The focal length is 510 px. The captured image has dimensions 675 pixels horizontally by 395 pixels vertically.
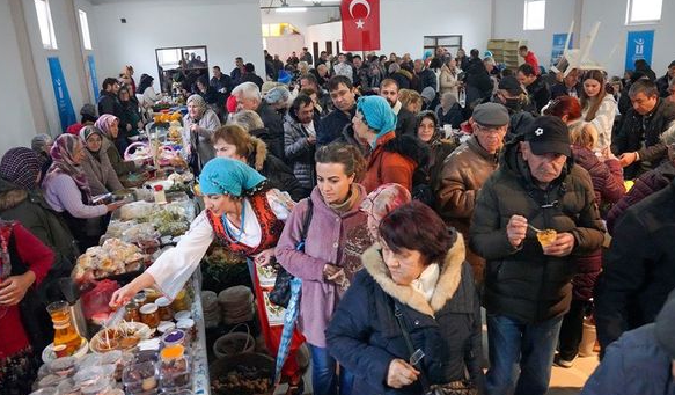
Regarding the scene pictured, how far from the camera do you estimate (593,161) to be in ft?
9.94

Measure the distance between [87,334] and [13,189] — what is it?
933 mm

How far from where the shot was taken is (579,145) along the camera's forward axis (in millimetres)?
3145

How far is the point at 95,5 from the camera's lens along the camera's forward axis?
44.3 feet

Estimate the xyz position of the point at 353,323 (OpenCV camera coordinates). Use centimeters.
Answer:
(6, 46, 184)

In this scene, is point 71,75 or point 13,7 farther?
point 71,75

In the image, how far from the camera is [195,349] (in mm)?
2473

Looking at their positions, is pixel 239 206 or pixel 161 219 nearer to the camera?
pixel 239 206

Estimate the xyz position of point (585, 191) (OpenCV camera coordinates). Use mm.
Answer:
(1140, -26, 2342)

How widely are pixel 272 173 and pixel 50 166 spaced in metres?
1.91

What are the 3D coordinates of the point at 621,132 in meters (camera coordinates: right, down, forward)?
(2.78, -0.63, 4.99)

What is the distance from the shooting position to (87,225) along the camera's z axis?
421cm

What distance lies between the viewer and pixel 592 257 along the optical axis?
9.46 feet

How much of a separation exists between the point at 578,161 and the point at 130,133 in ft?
25.3

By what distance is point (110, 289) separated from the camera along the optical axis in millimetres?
2733

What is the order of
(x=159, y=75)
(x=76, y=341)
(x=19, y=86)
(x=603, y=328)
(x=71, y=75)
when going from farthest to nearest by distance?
(x=159, y=75) > (x=71, y=75) > (x=19, y=86) > (x=76, y=341) > (x=603, y=328)

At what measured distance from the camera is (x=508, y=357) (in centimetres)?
252

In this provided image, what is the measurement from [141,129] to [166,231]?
20.6 feet

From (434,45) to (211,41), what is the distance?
8448 mm

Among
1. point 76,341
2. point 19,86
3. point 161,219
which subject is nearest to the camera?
point 76,341

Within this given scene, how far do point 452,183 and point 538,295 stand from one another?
31.3 inches

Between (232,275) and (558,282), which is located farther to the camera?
(232,275)

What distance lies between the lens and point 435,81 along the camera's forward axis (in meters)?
11.0
